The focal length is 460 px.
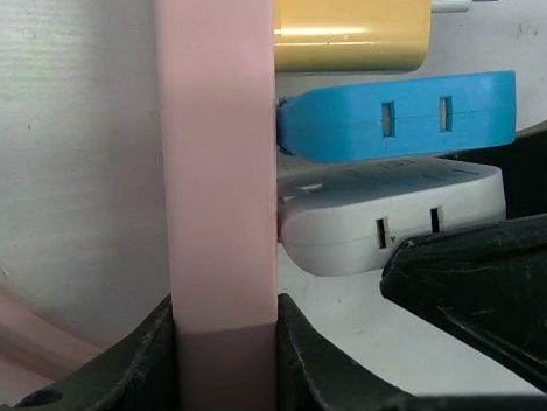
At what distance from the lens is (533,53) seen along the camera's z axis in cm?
25.7

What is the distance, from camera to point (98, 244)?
147 millimetres

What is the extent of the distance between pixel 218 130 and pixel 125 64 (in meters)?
0.058

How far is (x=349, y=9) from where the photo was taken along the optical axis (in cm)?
11.7

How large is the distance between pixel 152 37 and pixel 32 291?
8.9 centimetres

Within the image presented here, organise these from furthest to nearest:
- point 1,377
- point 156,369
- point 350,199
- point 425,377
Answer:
point 425,377 → point 1,377 → point 350,199 → point 156,369

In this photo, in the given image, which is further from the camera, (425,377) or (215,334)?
(425,377)

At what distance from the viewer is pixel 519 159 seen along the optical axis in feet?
0.539

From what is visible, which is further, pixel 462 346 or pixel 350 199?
pixel 462 346

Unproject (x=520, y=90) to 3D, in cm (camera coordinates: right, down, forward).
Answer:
(13.6, -6.3, 25.6)

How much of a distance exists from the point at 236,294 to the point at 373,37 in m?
0.075

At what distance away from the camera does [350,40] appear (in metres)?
0.119

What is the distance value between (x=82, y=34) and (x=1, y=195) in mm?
53

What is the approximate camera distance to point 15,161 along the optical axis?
0.428 ft

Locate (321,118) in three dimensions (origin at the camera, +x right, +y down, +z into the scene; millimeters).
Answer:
(10, -19, 100)

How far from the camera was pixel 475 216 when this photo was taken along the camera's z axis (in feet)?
0.355

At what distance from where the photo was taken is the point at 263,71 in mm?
105

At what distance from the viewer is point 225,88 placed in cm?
10.4

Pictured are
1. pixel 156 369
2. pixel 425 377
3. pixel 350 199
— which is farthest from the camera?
pixel 425 377

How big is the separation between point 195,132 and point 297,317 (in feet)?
0.177

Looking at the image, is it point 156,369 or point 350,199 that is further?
point 350,199

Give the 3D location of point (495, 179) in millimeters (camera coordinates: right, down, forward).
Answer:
(52, -6, 109)

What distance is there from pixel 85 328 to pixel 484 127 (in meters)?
0.133
